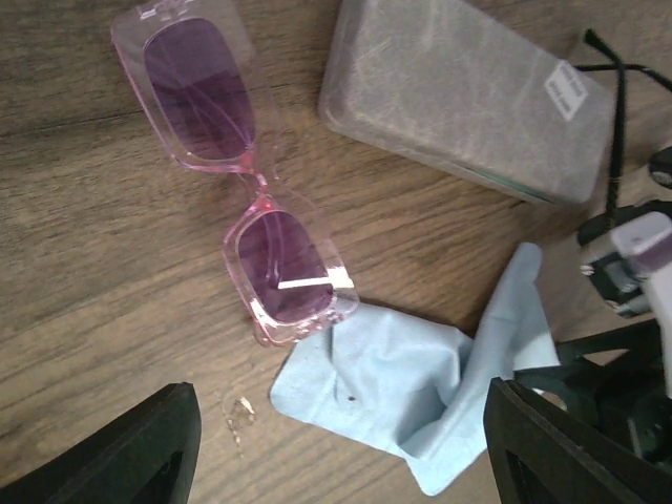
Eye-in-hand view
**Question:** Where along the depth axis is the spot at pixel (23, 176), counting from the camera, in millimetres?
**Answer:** 152mm

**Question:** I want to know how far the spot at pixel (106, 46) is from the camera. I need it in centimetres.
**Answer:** 15.6cm

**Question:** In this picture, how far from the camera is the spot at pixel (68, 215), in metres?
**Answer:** 0.159m

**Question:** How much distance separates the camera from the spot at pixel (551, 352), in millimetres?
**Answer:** 282mm

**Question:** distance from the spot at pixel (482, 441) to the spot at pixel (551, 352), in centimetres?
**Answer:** 7.7cm

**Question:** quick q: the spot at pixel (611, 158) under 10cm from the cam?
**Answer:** No

